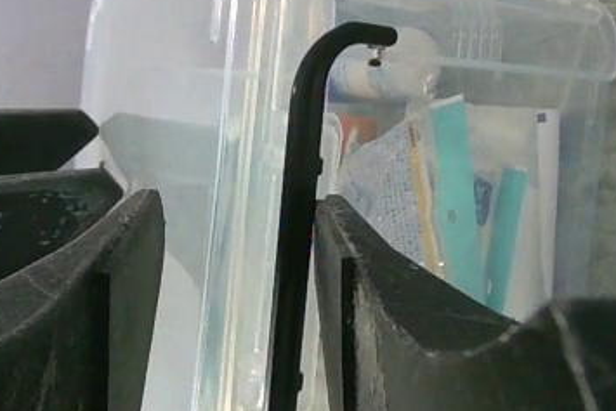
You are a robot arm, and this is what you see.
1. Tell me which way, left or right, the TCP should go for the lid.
Left
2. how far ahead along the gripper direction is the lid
5.6 cm
